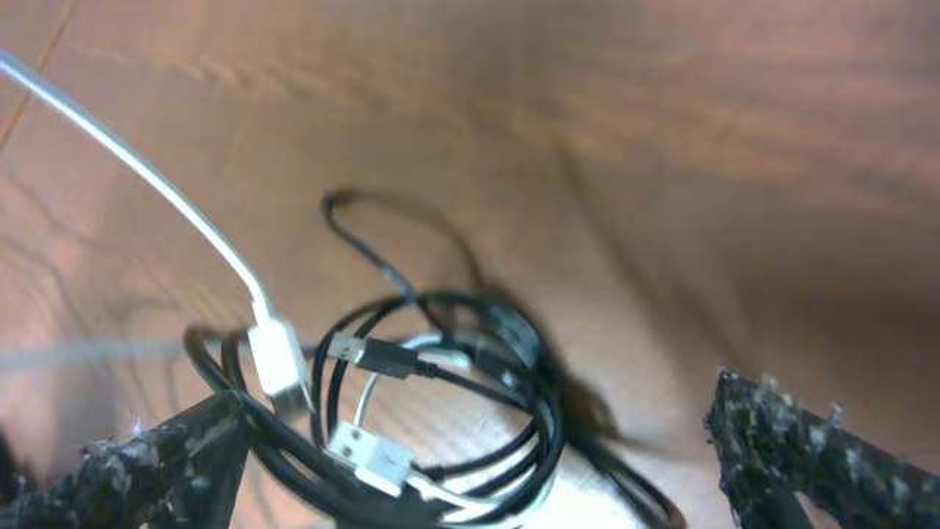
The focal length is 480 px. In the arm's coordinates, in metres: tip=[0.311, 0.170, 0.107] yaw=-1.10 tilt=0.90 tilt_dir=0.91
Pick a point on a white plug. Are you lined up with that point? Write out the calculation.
White plug: at (276, 360)
Spot straight below the gripper: (602, 438)
Gap right in the image ≈ -0.044 m
Gap up in the image ≈ 0.017 m
Image right, in the arm's axes = (cos(yaw), sin(yaw)) = (cos(-1.10), sin(-1.10)) = (0.454, -0.891)
Image up, in the arm's axes = (-sin(yaw), cos(yaw)) = (0.891, 0.454)
Move = gap right * image right + gap up * image up = -0.044 * (0.454, -0.891) + 0.017 * (0.891, 0.454) = (-0.005, 0.047) m
Target = tip + move = (0.311, 0.170) + (-0.005, 0.047) = (0.306, 0.217) m
Distance to move = sqrt((-0.005)^2 + 0.047^2) = 0.047 m
Lined up (within 0.02 m)? 0.047 >= 0.02, so no
